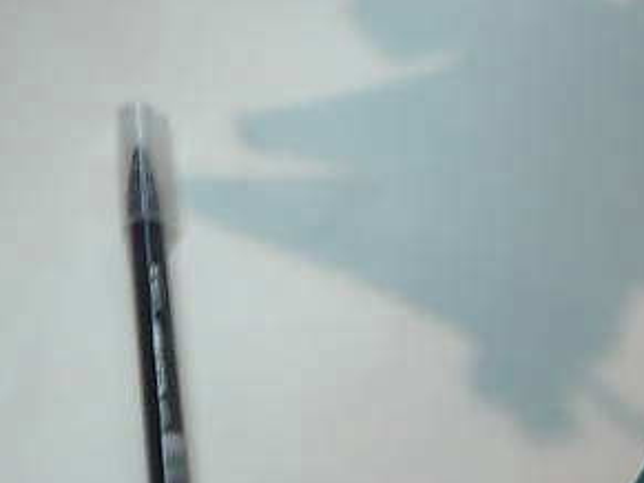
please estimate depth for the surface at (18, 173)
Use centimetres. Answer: about 23.8 centimetres
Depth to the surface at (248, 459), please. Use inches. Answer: about 7.6 inches
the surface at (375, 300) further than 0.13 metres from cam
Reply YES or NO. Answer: YES
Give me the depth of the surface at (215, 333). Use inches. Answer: about 8.4 inches
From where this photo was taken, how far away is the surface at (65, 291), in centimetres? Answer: about 21.7 centimetres
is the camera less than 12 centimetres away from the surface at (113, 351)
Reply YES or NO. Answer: NO
